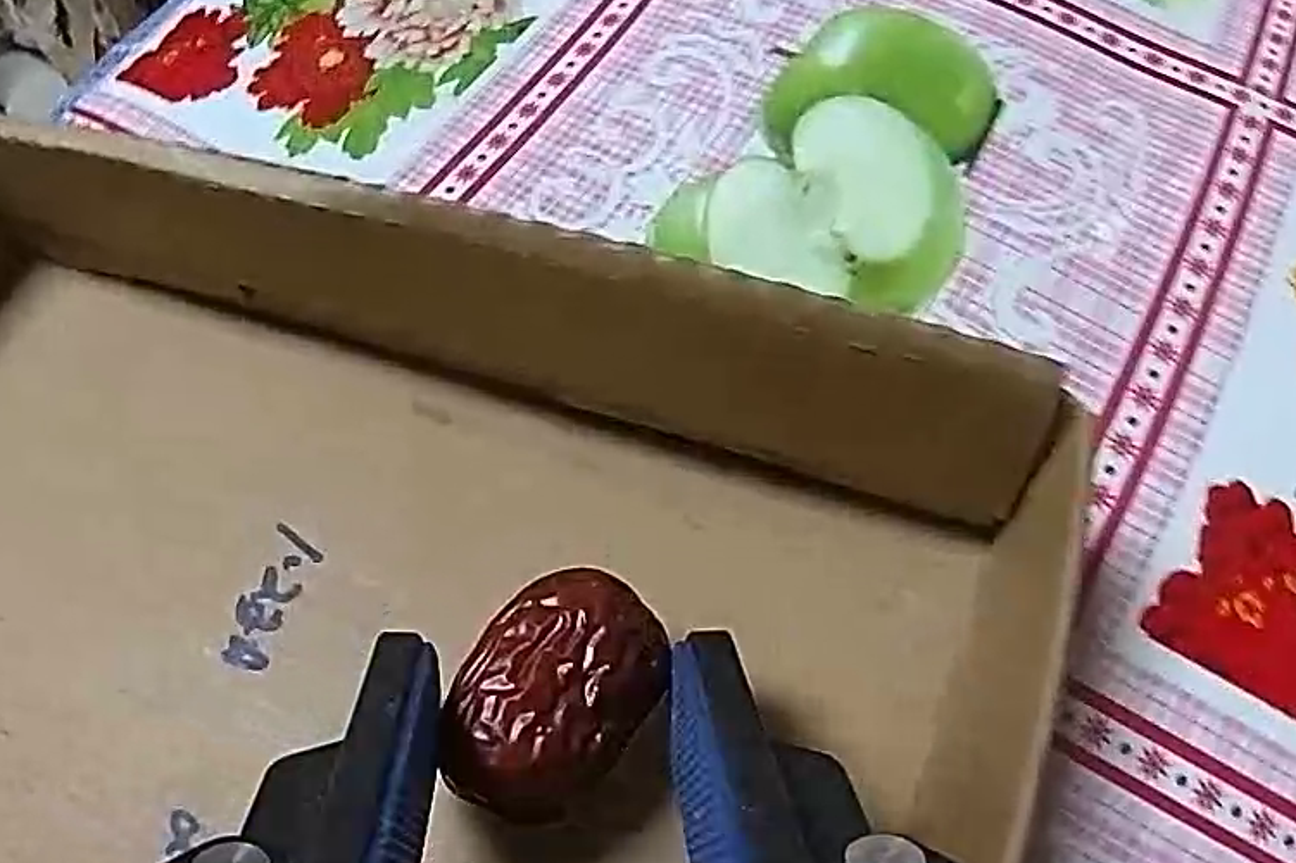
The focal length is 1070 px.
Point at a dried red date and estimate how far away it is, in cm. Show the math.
Position in the image: (561, 680)
Endpoints: (470, 799), (629, 586)
Size in pixels = √((629 - 470)² + (799 - 586)²) = 266 px
True size ≈ 3.1 cm
Depth = focal length × true size / size in pixels = 1070 × 3.1 / 266 = 12.5 cm
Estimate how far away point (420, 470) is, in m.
0.16
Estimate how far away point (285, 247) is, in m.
0.16
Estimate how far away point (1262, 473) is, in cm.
13.1
